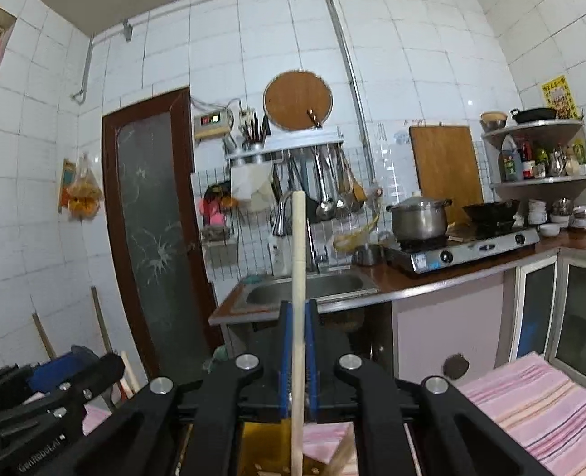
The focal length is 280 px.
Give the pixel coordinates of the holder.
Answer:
[268, 472]

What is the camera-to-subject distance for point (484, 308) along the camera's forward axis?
0.938 m

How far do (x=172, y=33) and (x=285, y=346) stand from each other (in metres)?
2.028

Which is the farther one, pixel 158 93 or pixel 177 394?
pixel 158 93

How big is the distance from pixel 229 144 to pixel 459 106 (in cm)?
139.9

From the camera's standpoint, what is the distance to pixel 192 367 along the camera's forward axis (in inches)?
60.96

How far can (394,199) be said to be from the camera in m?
1.391

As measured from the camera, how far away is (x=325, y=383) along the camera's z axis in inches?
2.94

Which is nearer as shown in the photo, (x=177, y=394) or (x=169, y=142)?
(x=177, y=394)

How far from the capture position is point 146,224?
1473 mm

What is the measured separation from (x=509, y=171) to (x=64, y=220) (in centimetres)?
268.9

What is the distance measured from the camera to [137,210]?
1.466 meters

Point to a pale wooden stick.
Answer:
[298,299]

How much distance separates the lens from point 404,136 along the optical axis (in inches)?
54.62

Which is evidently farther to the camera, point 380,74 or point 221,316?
point 380,74

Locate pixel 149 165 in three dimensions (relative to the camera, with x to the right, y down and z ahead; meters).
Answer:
(-0.837, -0.423, 1.440)

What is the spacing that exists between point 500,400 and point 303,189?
47.54 inches

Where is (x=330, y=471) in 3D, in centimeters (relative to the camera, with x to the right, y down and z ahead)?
(2.4, 15.6, 13.7)

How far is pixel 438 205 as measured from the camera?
1004 mm
